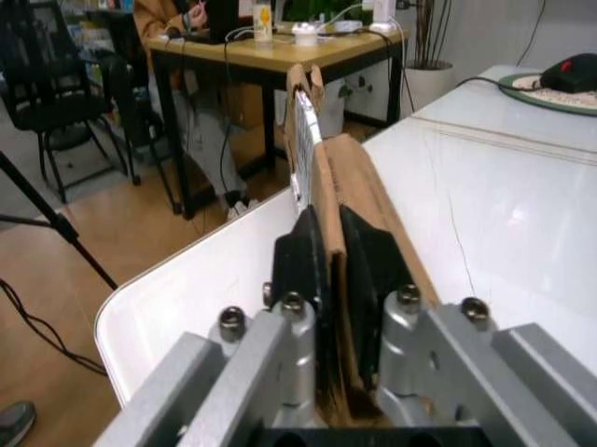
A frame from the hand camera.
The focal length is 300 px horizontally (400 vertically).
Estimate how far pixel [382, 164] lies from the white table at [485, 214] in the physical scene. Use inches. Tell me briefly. 4.0 inches or so.
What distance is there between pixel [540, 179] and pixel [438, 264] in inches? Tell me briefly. About 6.1 inches apart.
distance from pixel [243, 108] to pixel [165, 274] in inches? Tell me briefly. Around 104.8 inches.
